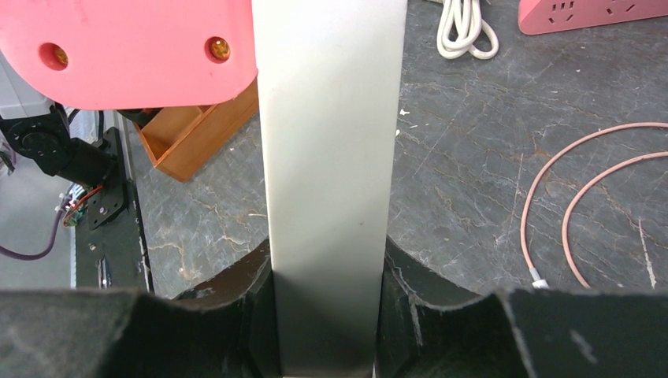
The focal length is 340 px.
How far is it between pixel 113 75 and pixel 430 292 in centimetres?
8.5

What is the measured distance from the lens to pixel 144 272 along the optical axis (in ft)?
1.364

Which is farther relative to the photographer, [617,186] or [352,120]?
[617,186]

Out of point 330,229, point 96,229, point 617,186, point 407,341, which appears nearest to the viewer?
point 407,341

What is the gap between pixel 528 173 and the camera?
27.6cm

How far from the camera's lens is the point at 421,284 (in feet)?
0.266

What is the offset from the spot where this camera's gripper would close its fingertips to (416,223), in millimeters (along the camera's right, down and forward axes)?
(75, 12, 149)

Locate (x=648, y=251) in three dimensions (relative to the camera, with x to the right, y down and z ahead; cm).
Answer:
(20.9, 4.1, 22.4)

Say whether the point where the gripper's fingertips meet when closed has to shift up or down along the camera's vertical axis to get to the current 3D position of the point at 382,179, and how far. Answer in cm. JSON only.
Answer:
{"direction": "up", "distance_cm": 1.9}

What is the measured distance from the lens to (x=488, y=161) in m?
0.295

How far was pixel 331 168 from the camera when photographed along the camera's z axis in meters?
0.082

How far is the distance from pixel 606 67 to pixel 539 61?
0.170 feet

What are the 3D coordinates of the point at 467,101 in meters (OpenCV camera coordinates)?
(0.131, -0.086, 0.329)

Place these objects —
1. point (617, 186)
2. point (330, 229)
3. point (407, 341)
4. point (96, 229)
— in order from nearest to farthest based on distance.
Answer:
point (407, 341)
point (330, 229)
point (617, 186)
point (96, 229)

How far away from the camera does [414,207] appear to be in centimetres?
30.6

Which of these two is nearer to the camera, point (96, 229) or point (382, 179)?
point (382, 179)

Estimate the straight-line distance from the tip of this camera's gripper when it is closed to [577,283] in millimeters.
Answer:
196

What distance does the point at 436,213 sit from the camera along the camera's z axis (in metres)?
0.295

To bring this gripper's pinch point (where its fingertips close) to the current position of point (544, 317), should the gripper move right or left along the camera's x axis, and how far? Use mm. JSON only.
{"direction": "right", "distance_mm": 22}

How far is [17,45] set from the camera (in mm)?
72

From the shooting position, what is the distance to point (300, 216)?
0.286 feet

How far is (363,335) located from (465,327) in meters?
0.064

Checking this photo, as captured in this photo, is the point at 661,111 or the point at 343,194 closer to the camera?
the point at 343,194

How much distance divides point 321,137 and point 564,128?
0.924 feet

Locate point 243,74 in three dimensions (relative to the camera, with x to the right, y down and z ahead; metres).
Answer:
(-0.020, -0.026, 0.077)

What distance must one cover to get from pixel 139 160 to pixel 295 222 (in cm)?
53.0
